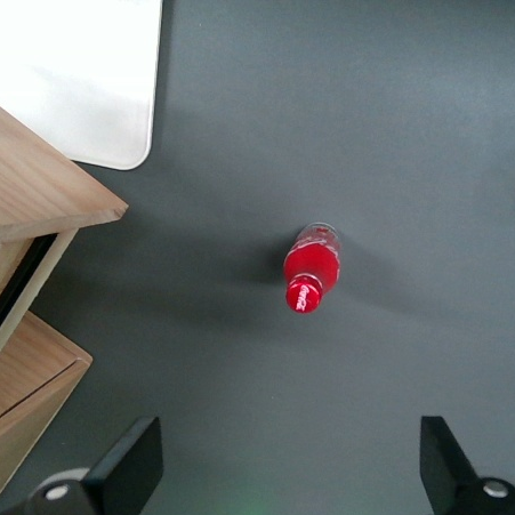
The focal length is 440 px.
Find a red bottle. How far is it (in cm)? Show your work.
Position in the image: (312, 262)
Endpoints: (283, 267), (339, 267)
Size in the image = 339 - 283 = 56 px
True size ~ 5.3 cm
Distance from the camera = focal length * true size / size in the image = 440 * 5.3 / 56 = 41.6 cm
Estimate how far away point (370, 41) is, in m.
0.455
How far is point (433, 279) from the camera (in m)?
0.521
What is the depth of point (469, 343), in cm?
54.0
